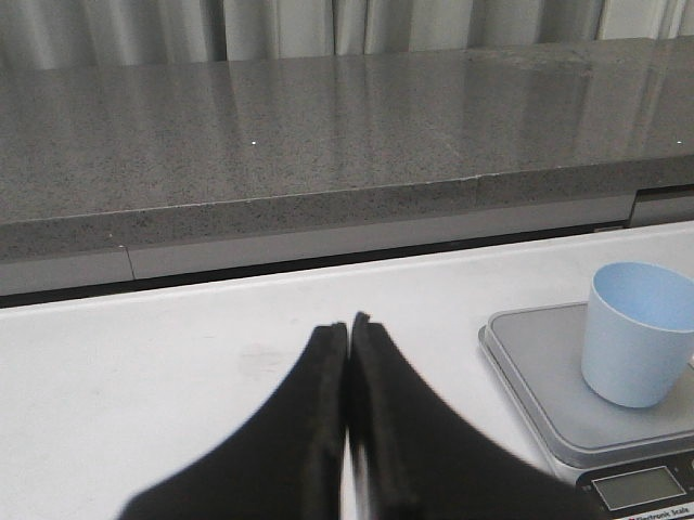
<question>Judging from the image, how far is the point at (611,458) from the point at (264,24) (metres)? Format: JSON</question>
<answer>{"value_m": 0.964}</answer>
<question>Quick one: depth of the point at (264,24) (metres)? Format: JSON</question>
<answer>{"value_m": 1.057}</answer>
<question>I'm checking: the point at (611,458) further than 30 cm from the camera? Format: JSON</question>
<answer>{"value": true}</answer>
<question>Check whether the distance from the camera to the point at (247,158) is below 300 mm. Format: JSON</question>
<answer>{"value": false}</answer>
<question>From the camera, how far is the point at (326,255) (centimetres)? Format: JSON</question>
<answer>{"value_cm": 59.6}</answer>
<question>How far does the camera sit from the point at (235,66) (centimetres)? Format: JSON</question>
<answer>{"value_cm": 102.4}</answer>
